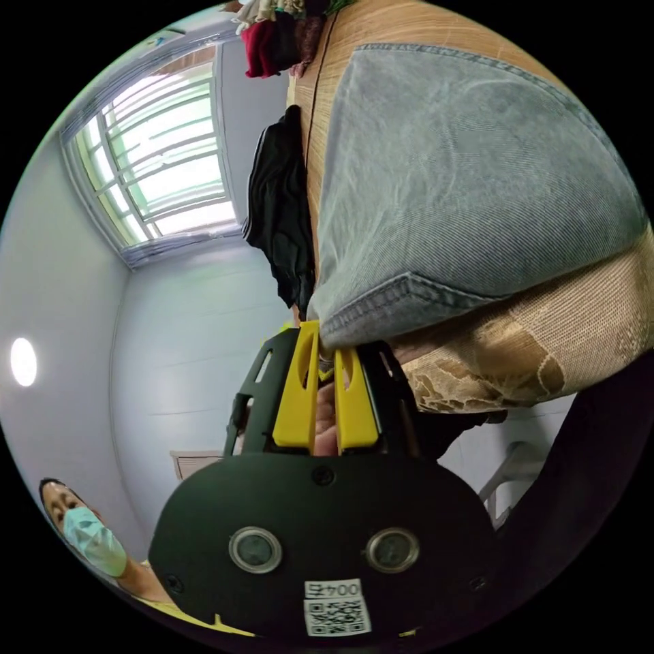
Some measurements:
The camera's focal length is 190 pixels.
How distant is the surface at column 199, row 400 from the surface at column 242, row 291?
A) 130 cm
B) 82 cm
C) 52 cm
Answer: A)
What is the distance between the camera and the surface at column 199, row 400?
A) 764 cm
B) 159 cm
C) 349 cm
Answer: B)
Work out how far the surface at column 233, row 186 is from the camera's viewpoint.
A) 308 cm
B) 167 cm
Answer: B)
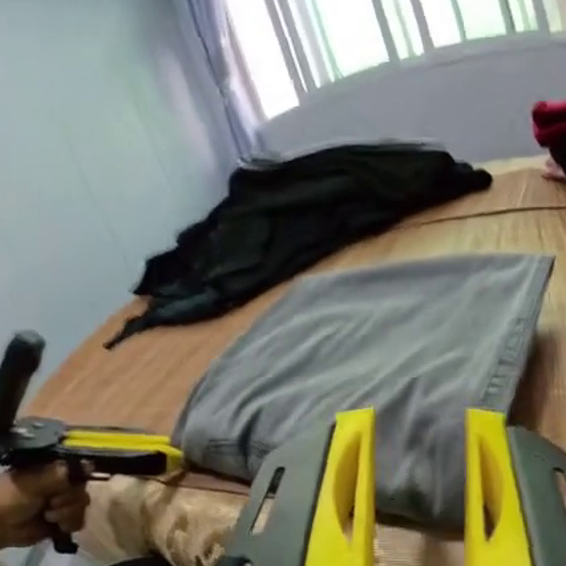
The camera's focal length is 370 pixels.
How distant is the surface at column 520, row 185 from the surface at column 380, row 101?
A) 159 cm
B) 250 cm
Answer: A)
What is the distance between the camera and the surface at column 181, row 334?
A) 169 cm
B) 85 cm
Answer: B)
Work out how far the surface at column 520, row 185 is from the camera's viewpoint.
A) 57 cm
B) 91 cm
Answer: B)
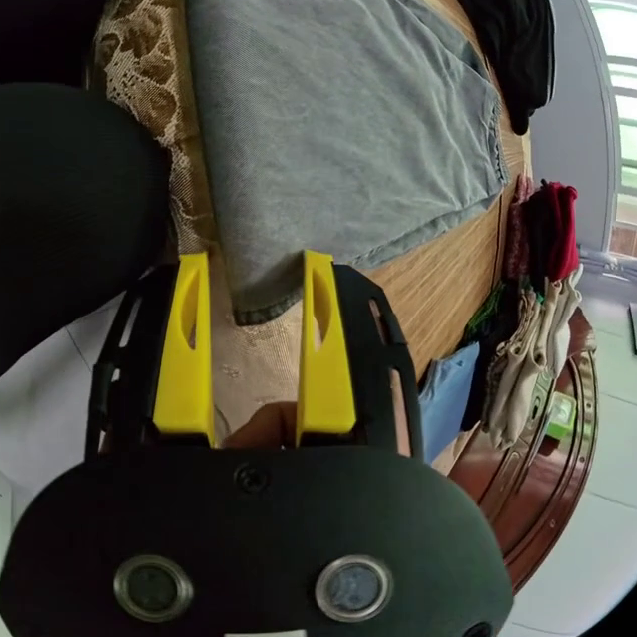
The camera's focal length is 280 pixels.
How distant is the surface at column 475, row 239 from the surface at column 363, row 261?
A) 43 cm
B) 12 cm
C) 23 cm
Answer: A)
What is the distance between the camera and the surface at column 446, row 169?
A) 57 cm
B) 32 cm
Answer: B)
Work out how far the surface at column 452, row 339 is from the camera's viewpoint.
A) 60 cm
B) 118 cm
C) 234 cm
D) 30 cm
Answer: A)
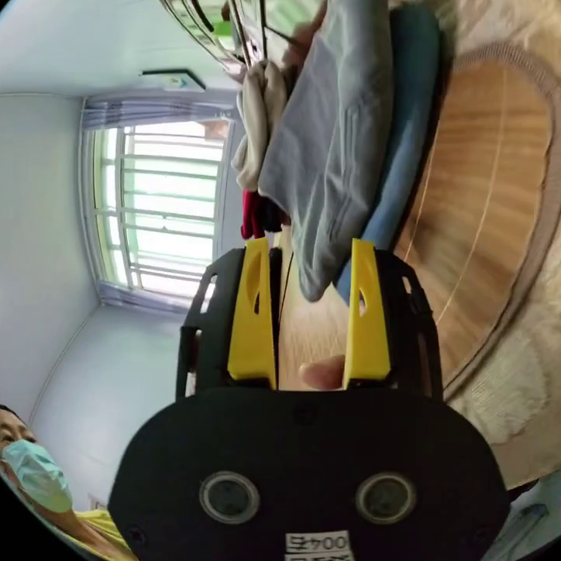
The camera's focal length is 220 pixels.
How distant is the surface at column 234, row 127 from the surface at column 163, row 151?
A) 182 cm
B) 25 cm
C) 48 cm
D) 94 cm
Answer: D)
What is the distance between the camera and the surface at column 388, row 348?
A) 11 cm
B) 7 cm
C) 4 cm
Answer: B)
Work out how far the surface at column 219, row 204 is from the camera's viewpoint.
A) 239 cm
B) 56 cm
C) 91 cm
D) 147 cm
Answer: A)
